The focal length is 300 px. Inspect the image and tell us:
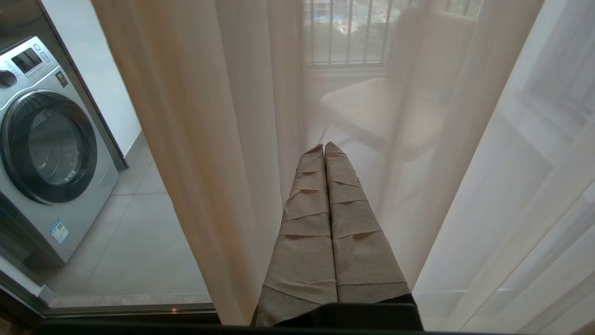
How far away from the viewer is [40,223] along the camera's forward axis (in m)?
1.152

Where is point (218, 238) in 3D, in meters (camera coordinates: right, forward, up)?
(-0.112, 0.436, -0.101)

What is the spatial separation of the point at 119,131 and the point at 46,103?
0.508m

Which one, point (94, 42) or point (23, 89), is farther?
point (94, 42)

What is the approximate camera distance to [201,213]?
390 mm

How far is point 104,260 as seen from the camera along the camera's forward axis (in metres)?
1.326

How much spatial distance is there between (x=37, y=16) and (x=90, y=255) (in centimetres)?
100.6

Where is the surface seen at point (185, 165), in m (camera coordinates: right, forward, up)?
(-0.125, 0.343, 0.004)

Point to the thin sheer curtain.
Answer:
(418, 139)

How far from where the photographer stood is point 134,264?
4.287 ft

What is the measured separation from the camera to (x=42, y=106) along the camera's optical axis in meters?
1.151

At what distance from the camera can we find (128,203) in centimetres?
155.2

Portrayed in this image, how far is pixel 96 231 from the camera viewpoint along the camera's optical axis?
1.437m

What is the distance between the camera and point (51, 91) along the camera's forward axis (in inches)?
47.34

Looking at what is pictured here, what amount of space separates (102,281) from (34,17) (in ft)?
3.584

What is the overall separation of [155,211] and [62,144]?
18.97 inches
